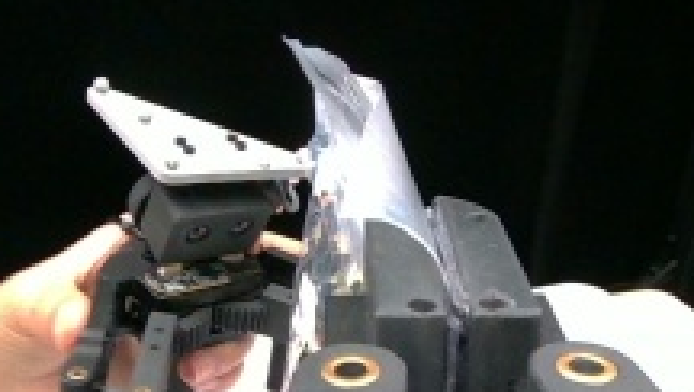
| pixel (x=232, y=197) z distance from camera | 28 cm |
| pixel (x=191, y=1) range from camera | 113 cm |
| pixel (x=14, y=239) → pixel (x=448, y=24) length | 85 cm |
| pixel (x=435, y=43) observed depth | 129 cm |
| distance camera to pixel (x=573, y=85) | 141 cm |
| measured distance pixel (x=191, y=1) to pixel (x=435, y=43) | 44 cm |
